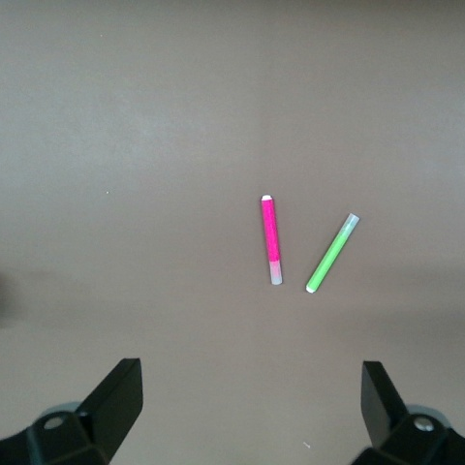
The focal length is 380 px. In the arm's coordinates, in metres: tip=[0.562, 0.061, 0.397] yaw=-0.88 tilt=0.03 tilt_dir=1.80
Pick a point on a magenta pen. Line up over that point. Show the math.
Magenta pen: pixel (273, 241)
Going straight down, the gripper lands at: (277, 247)
Gap right in the picture ≈ -0.006 m
Gap up in the picture ≈ 0.009 m
Picture right, in the arm's axes = (cos(yaw), sin(yaw)) = (cos(-0.88), sin(-0.88)) = (0.637, -0.771)
Picture up, in the arm's axes = (-sin(yaw), cos(yaw)) = (0.771, 0.637)
Move = gap right × picture right + gap up × picture up = -0.006 × (0.637, -0.771) + 0.009 × (0.771, 0.637) = (0.003, 0.010) m
Target = tip + move = (0.562, 0.061) + (0.003, 0.010) = (0.565, 0.071) m
Length of the move = √(0.003² + 0.010²) = 0.010 m
Lined up to begin with (within 0.02 m)? 0.010 < 0.02, so yes
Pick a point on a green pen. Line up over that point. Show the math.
Green pen: pixel (331, 254)
Going straight down, the gripper lands at: (277, 247)
Gap right in the picture ≈ 0.079 m
Gap up in the picture ≈ -0.011 m
Picture right, in the arm's axes = (cos(yaw), sin(yaw)) = (cos(-0.88), sin(-0.88)) = (0.637, -0.771)
Picture up, in the arm's axes = (-sin(yaw), cos(yaw)) = (0.771, 0.637)
Move = gap right × picture right + gap up × picture up = 0.079 × (0.637, -0.771) + (-0.011) × (0.771, 0.637) = (0.042, -0.068) m
Target = tip + move = (0.562, 0.061) + (0.042, -0.068) = (0.604, -0.007) m
Length of the move = √(0.042² + (-0.068)²) = 0.080 m
Lined up to begin with (within 0.02 m)? 0.080 ≥ 0.02, so no
